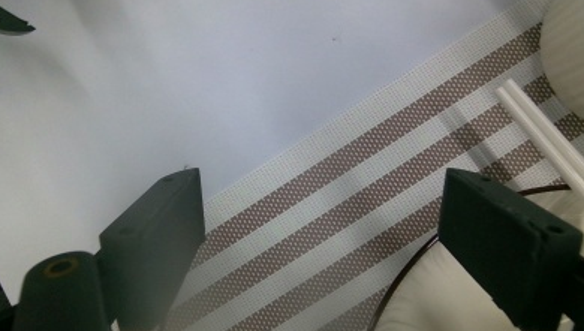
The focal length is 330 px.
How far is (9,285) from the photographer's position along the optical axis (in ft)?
0.561

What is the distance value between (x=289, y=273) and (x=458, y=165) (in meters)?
0.099

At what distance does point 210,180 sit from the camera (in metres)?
0.168

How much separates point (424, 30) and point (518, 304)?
0.464 ft

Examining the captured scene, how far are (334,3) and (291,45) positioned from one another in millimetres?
32

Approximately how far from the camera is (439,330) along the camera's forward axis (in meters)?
0.146

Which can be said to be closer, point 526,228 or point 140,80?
point 526,228

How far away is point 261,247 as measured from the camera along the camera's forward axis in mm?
163

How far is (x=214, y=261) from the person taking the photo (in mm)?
164

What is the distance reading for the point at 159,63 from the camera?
175 mm

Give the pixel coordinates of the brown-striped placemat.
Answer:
(336, 195)

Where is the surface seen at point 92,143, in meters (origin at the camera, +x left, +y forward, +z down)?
(0.107, 0.174, -0.012)

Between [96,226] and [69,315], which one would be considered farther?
[96,226]

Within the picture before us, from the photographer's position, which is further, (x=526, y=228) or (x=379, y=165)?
(x=379, y=165)

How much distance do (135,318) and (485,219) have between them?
0.263ft

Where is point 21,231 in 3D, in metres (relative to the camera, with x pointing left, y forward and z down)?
(0.144, 0.173, 0.035)

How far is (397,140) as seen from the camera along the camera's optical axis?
16.2 centimetres

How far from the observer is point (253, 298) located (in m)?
0.162
